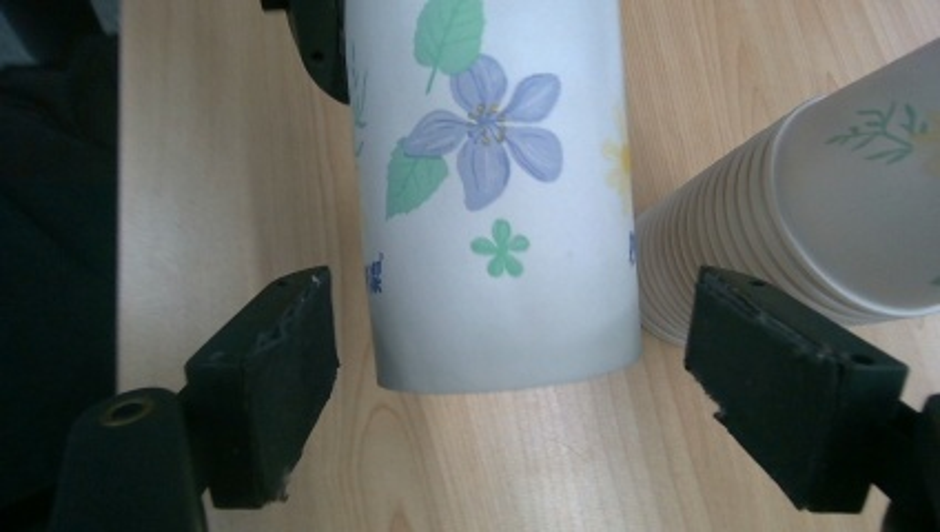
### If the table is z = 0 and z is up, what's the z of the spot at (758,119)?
0.0 cm.

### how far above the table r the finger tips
10.6 cm.

